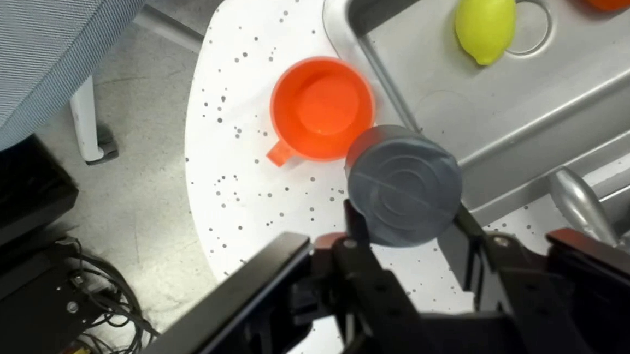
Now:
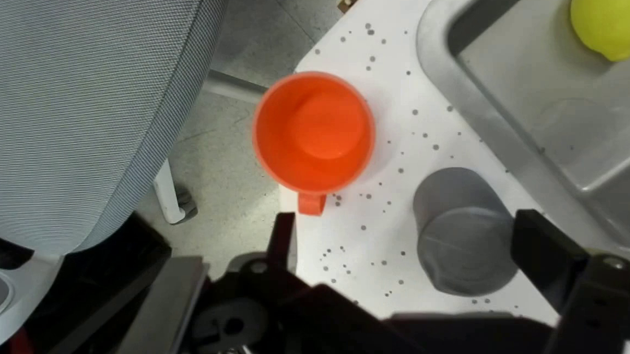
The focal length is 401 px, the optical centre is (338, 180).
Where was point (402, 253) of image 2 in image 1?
[286, 188]
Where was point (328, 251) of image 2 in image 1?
[223, 177]
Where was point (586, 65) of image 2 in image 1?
[463, 65]
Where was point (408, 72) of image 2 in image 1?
[313, 31]
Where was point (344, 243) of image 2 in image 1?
[238, 172]
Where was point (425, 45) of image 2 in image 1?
[329, 10]
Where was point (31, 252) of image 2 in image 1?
out of view
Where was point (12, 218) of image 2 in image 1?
out of view
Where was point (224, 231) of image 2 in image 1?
[140, 182]
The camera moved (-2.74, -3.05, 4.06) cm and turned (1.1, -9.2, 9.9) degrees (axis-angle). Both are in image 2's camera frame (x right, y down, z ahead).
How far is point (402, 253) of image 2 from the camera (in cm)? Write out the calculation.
Match in image 1: (286, 188)
Lens distortion: small
Without the rotation = (286, 188) rotated by (-1.1, 9.2, -9.9) degrees = (353, 199)
Parallax in y = 199 - 253 = -54 px
Pixels from centre = 199 - 180 = 19 px
Depth = (focal length * move down - pixels from centre * move ahead) / parallax = (401 * (-3.05) - 19 * 4.06) / (-54) = (-1223.05 - 77.14) / (-54) = -1300.19 / (-54) = 24.1 cm
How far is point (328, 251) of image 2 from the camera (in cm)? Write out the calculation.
Match in image 1: (223, 177)
Lens distortion: small
Without the rotation = (223, 177) rotated by (-1.1, 9.2, -9.9) degrees = (292, 198)
Parallax in y = 198 - 251 = -53 px
Pixels from centre = 198 - 180 = 18 px
Depth = (focal length * move down - pixels from centre * move ahead) / parallax = (401 * (-3.05) - 18 * 4.06) / (-53) = (-1223.05 - 73.08) / (-53) = -1296.13 / (-53) = 24.5 cm
